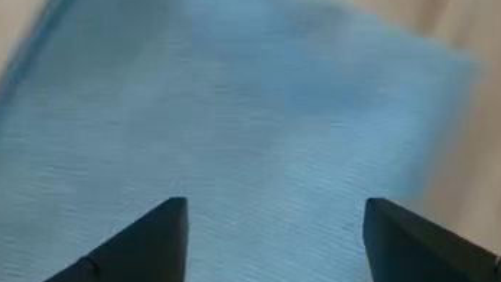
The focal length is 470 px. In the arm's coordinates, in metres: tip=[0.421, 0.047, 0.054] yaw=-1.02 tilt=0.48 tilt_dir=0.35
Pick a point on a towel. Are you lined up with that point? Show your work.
Towel: at (208, 123)
Going straight down, the gripper lands at: (251, 212)
Error right in the image ≈ -0.016 m
Error up in the image ≈ 0.033 m
Image right, in the arm's axes = (cos(yaw), sin(yaw)) = (cos(-1.02), sin(-1.02)) = (0.523, -0.852)
Image up, in the arm's axes = (-sin(yaw), cos(yaw)) = (0.852, 0.523)
Move = error right × image right + error up × image up = -0.016 × (0.523, -0.852) + 0.033 × (0.852, 0.523) = (0.020, 0.031) m
New position = tip + move = (0.421, 0.047) + (0.020, 0.031) = (0.441, 0.078) m
Length of the move = √(0.020² + 0.031²) = 0.037 m
Lined up (within 0.02 m)? 0.037 ≥ 0.02, so no
